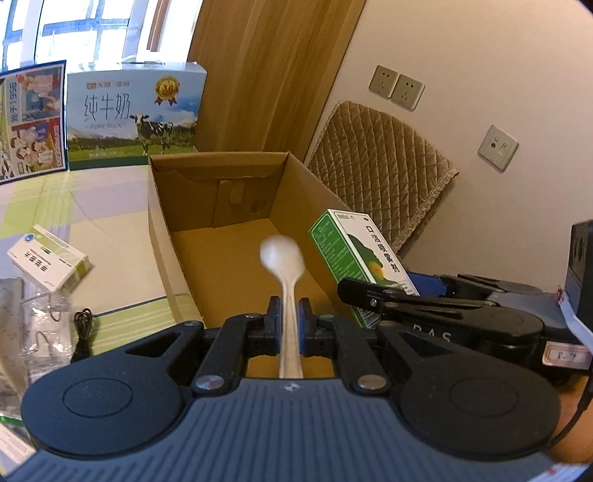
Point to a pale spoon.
<282, 256>
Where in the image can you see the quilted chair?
<378, 174>
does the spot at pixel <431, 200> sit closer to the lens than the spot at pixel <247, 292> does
No
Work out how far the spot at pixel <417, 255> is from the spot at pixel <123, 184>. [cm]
~75.0 cm
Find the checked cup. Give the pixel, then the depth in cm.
Not in view
